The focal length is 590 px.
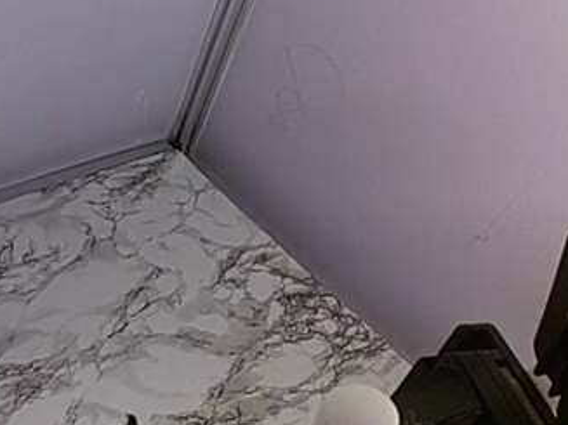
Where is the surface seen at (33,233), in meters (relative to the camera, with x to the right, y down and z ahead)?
(-0.292, 0.029, 0.646)

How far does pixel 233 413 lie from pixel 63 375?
17.5cm

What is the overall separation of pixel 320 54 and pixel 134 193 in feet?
1.007

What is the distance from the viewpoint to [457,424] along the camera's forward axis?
6.14 inches

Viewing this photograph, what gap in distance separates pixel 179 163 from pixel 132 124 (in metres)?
0.090

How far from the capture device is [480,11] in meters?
0.594

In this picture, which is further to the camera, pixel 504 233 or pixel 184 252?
pixel 184 252

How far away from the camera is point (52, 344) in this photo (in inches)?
21.85

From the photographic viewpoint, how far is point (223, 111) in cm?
86.6

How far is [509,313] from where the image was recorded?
67.8 centimetres

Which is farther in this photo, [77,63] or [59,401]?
[77,63]

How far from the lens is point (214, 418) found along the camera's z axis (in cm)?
56.8

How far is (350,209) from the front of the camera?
78.0cm

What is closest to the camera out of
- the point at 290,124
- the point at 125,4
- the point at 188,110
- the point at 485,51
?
the point at 485,51

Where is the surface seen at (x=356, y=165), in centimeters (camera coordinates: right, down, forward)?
(9.4, -6.0, 75.4)

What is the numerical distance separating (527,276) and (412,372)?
51.9cm

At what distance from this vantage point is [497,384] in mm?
169

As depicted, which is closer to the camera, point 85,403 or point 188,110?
point 85,403

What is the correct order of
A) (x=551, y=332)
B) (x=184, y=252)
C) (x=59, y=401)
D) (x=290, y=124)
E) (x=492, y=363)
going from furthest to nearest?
1. (x=290, y=124)
2. (x=184, y=252)
3. (x=59, y=401)
4. (x=492, y=363)
5. (x=551, y=332)

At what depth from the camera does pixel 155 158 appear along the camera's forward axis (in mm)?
837

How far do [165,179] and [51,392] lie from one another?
377 millimetres

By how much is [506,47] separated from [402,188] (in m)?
0.219

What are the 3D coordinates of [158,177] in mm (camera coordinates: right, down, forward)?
(-175, -48, 809)
